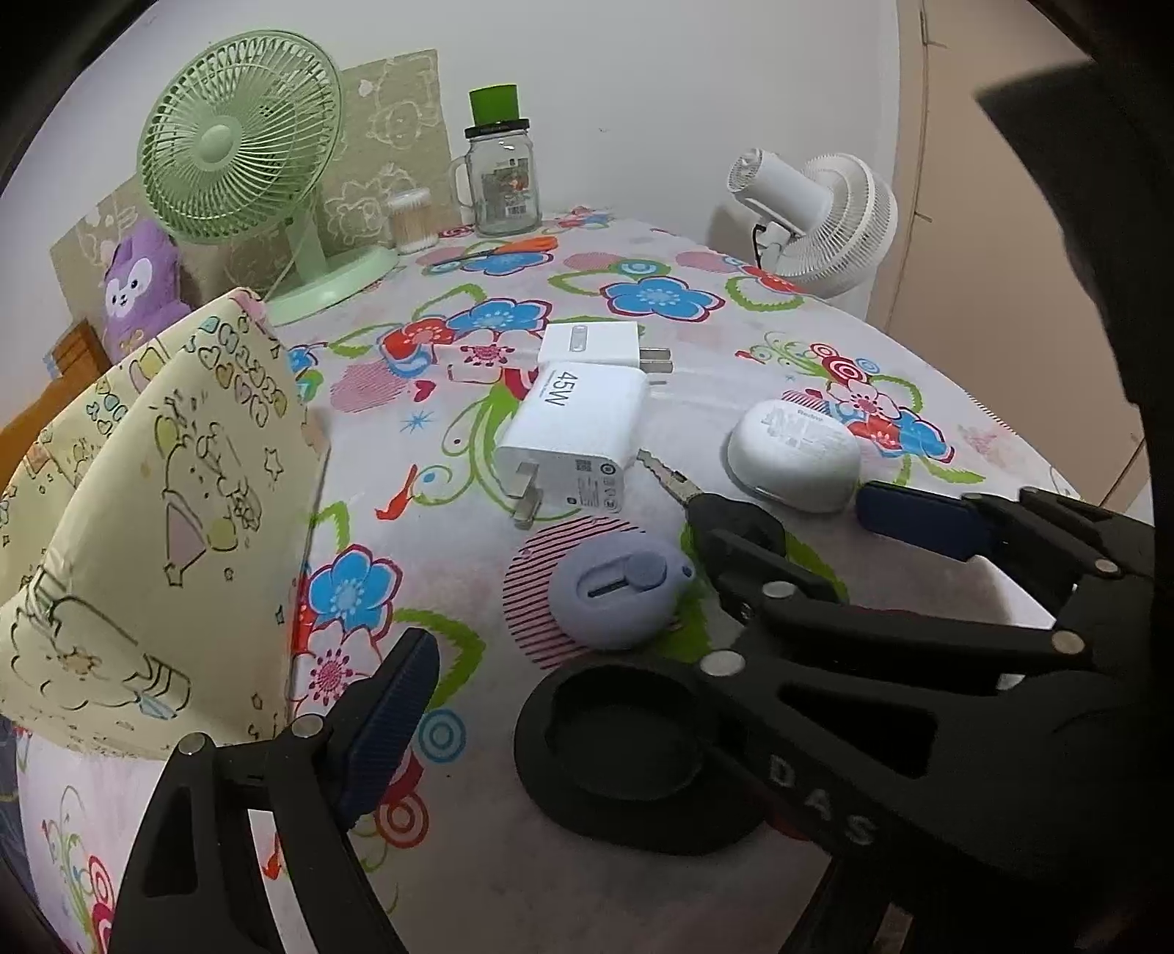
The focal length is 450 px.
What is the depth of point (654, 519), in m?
0.159
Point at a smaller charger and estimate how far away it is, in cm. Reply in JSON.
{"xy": [595, 346], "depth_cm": 19.4}
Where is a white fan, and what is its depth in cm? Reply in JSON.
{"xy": [815, 213], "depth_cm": 53.3}
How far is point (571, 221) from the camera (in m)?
0.461
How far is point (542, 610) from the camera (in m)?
0.138
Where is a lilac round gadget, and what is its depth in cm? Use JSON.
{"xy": [624, 595], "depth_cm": 12.9}
